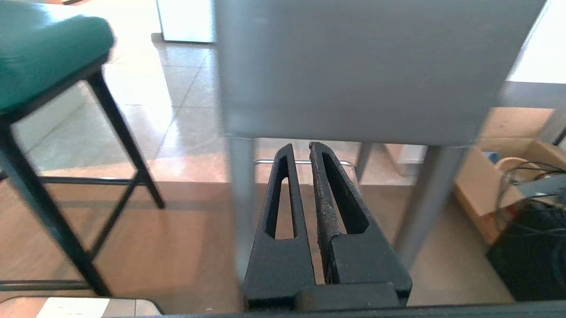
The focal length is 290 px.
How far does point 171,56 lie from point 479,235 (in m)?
2.180

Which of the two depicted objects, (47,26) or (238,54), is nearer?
(238,54)

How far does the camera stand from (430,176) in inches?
18.69

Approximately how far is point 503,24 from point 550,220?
60.7cm

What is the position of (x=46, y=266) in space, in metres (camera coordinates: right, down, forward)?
(-0.647, 0.291, 0.765)

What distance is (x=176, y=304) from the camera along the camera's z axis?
72.7 cm

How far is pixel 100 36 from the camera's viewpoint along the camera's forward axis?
1.829 ft

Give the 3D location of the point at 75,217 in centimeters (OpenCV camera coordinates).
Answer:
(-67.1, 18.5, 90.6)

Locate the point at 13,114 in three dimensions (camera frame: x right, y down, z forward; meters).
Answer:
(-0.398, -0.068, 0.415)

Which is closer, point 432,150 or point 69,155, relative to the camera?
point 432,150

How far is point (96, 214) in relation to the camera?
92.4cm

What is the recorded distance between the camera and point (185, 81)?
178.7 centimetres

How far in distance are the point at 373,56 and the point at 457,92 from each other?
132 millimetres

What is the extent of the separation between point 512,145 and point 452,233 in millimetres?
414

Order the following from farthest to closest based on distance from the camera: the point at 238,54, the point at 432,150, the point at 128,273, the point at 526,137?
the point at 526,137, the point at 128,273, the point at 432,150, the point at 238,54

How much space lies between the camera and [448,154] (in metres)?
0.440

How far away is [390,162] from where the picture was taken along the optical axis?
4.103 feet

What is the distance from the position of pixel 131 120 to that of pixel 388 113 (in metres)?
1.353

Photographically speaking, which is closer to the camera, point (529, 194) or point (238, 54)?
point (238, 54)

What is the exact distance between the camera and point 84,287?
620 mm

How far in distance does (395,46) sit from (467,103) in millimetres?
140

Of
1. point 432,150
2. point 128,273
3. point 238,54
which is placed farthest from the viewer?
point 128,273

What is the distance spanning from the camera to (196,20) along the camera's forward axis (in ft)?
7.466
